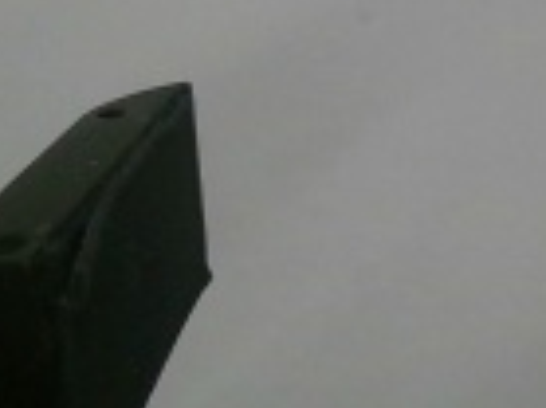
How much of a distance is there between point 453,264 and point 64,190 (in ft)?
0.461

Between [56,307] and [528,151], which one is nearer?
[56,307]

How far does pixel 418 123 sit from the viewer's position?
0.708 feet

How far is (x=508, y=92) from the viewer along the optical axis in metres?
0.222

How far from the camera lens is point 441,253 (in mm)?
206

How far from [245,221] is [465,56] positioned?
7.5 centimetres

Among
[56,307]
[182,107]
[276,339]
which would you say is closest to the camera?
[56,307]

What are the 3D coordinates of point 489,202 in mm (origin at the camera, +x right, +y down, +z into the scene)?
(55, 0, 212)

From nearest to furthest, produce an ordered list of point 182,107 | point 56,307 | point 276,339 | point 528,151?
point 56,307
point 182,107
point 276,339
point 528,151

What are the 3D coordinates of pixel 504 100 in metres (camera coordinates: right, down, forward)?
(0.062, -0.028, 0.221)

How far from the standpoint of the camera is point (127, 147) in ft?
0.287

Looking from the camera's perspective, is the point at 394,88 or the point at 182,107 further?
the point at 394,88

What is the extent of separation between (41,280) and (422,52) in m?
0.168

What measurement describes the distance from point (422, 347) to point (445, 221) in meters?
0.031

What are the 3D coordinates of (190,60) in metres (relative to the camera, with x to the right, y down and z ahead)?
(-0.019, -0.035, 0.214)

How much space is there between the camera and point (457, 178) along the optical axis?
0.213 metres

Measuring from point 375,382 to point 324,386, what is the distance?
12mm

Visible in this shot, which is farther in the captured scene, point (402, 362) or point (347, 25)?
point (347, 25)

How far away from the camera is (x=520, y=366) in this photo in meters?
0.199

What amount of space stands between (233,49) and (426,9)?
54 millimetres

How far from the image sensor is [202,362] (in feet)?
0.632

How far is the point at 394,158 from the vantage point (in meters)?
0.212

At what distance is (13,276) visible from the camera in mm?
71
